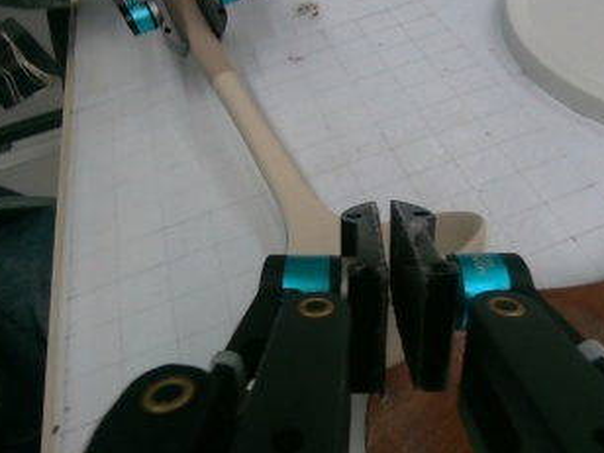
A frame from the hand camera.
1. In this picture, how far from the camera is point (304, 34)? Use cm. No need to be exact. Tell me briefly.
Along the camera's viewing axis, point (304, 34) is 28 centimetres out.
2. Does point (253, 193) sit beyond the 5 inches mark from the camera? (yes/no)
yes
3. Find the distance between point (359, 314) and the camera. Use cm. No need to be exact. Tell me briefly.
Along the camera's viewing axis, point (359, 314) is 8 centimetres out.
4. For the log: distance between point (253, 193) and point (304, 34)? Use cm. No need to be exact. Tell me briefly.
The estimated distance from point (304, 34) to point (253, 193) is 13 centimetres.
